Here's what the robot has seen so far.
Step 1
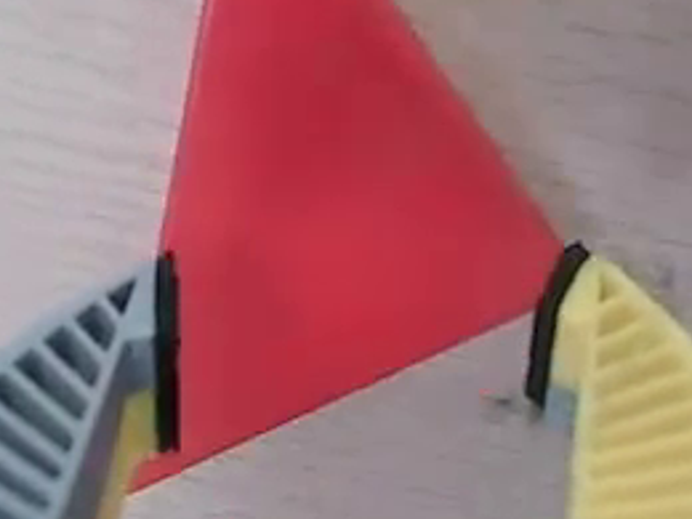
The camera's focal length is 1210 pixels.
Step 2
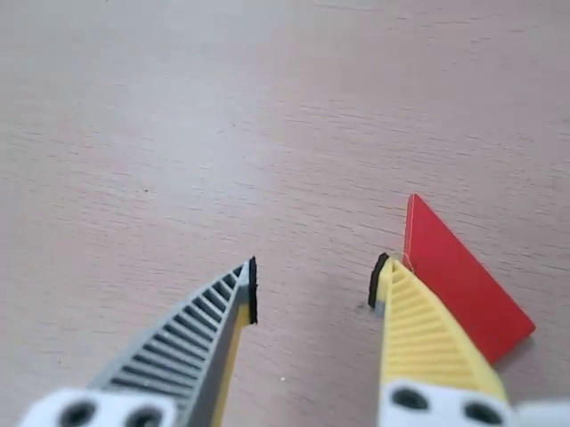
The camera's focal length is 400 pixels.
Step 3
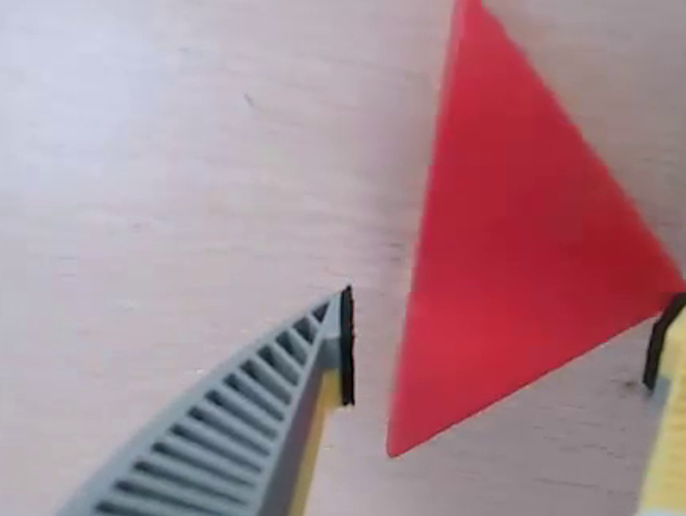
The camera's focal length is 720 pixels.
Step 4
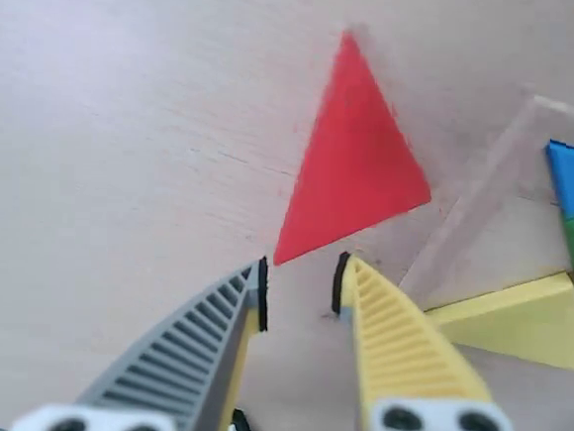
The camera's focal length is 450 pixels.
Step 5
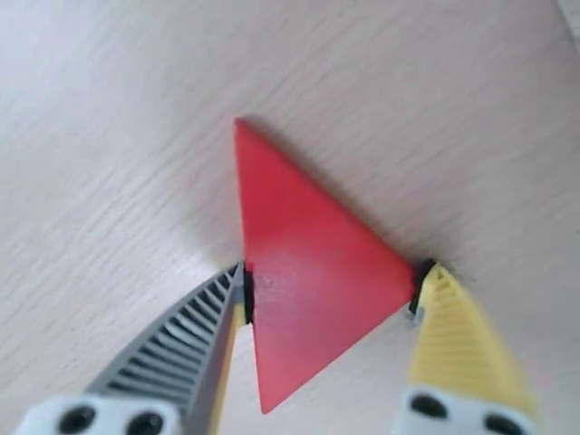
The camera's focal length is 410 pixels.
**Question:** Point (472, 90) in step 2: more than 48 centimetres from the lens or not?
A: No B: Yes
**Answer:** A

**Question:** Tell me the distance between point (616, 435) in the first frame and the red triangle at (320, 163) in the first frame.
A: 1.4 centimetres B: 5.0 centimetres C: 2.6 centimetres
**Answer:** B

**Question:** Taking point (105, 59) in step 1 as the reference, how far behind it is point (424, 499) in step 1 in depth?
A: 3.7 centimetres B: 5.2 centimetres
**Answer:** B

